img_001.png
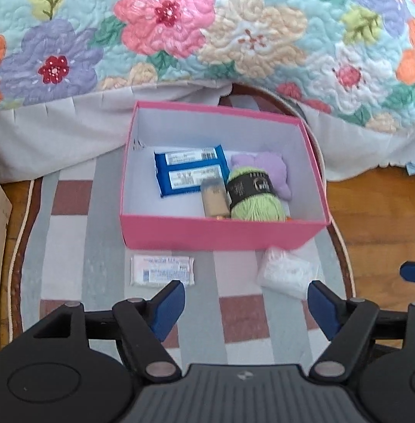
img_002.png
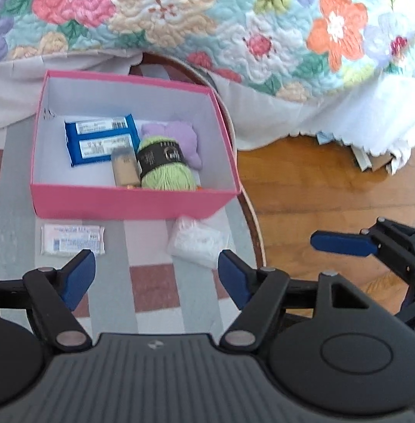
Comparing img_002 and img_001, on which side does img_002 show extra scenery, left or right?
right
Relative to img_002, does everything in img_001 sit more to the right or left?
right
